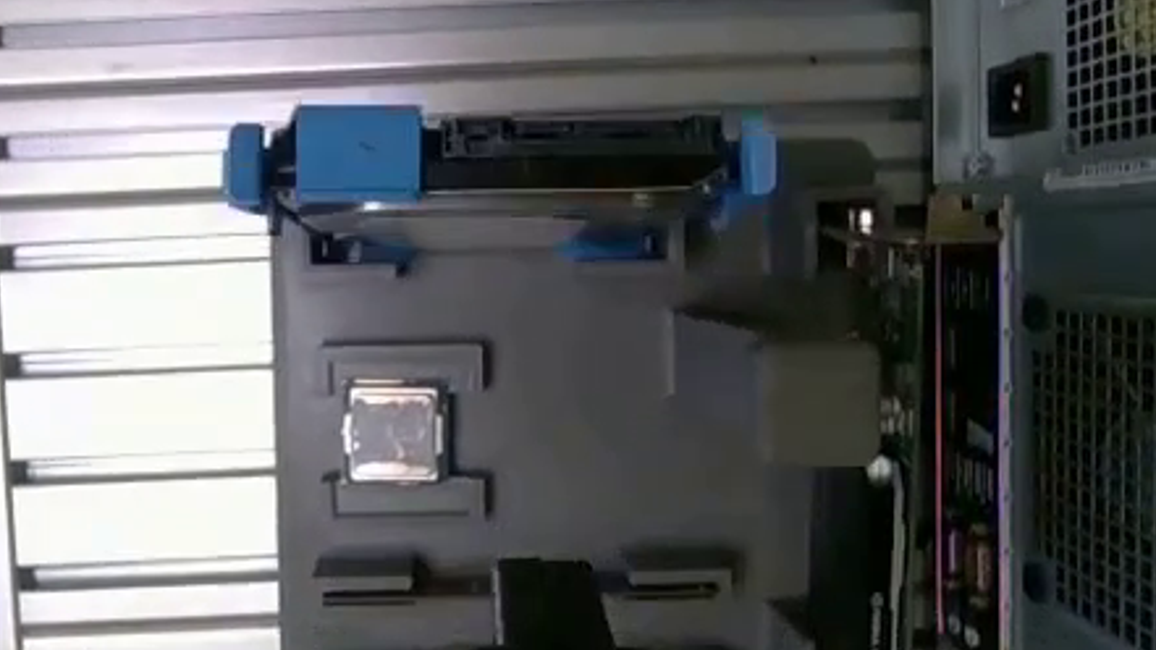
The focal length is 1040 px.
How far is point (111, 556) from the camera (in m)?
0.379
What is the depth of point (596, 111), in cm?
37.5
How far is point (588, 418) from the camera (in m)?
0.371
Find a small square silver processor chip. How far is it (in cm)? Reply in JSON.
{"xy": [397, 418], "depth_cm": 35.8}
